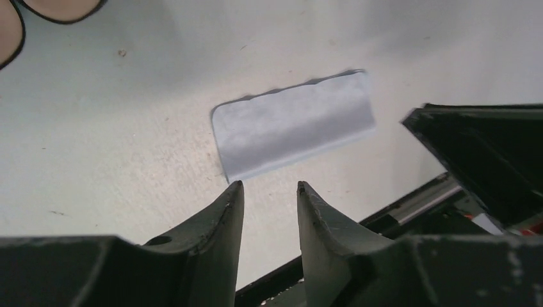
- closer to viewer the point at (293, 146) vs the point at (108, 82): point at (108, 82)
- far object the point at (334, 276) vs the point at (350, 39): point at (350, 39)
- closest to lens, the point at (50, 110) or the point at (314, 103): point at (50, 110)
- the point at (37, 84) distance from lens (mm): 150
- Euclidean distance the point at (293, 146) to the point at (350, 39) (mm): 97
